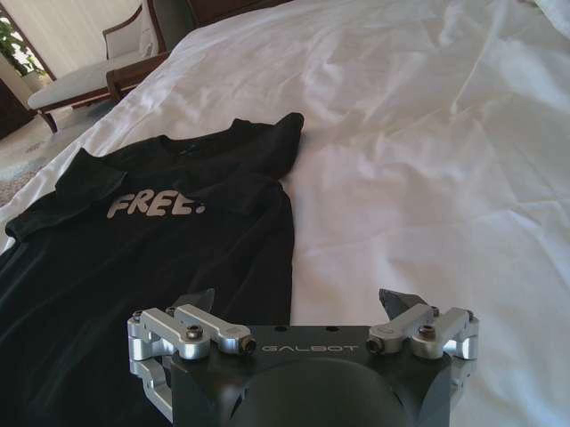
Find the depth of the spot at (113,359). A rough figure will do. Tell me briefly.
The spot at (113,359) sits 32 cm from the camera.
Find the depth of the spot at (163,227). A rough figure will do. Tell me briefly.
The spot at (163,227) sits 48 cm from the camera.
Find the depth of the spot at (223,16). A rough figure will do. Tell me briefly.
The spot at (223,16) sits 283 cm from the camera.
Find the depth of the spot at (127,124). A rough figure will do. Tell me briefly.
The spot at (127,124) sits 85 cm from the camera.
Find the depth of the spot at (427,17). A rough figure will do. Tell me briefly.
The spot at (427,17) sits 74 cm from the camera.
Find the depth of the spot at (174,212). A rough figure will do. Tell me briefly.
The spot at (174,212) sits 50 cm from the camera.
